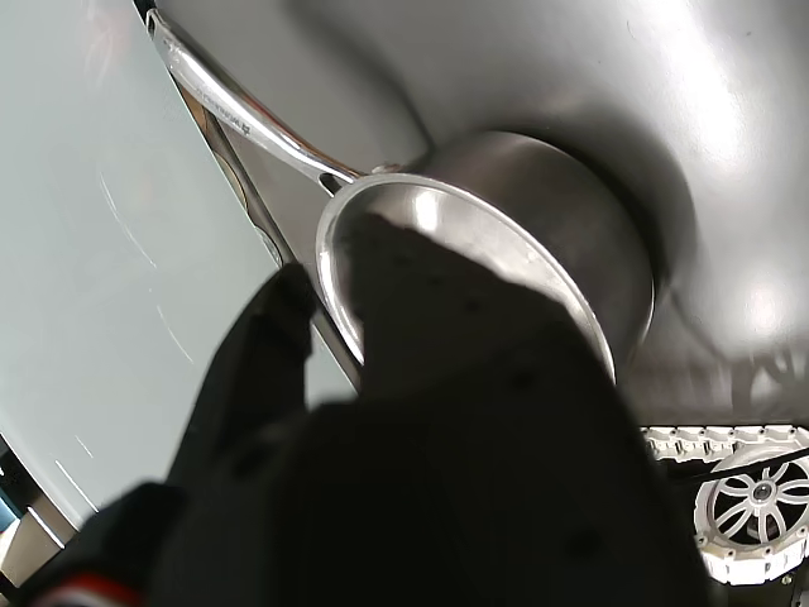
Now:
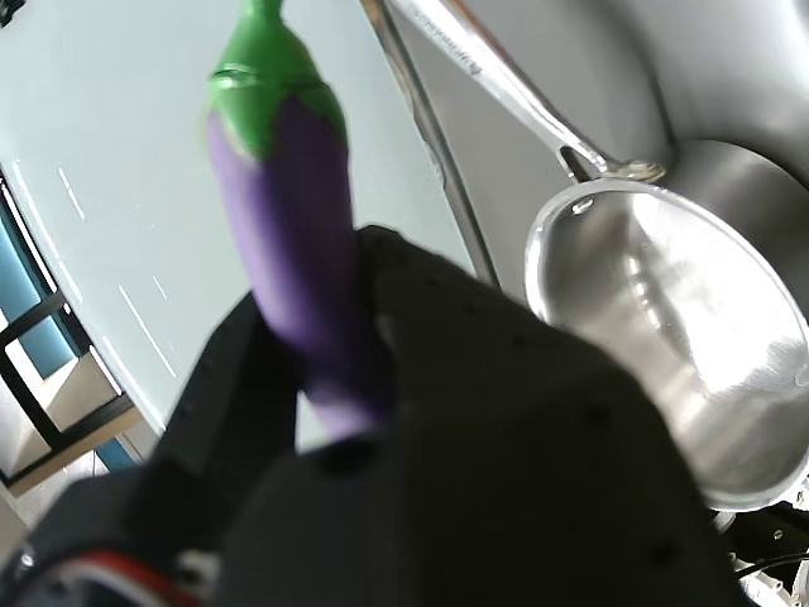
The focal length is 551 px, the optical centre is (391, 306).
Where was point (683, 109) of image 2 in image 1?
[435, 118]
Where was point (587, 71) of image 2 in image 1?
[357, 117]
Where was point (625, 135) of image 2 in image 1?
[399, 162]
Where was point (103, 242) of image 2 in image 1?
[2, 350]
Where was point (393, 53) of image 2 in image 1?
[221, 154]
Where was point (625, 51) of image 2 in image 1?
[379, 87]
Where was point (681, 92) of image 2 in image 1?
[430, 104]
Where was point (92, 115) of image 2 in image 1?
out of view
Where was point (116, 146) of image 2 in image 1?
[4, 263]
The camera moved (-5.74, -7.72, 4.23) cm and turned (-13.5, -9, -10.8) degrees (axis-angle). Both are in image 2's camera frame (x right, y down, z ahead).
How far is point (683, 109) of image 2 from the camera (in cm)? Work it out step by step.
In image 1: (435, 118)
Lens distortion: too large to triangulate
Depth ≈ 26.1 cm
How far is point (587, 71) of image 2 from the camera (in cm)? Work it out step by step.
In image 1: (357, 117)
Lens distortion: too large to triangulate
Depth ≈ 30.8 cm
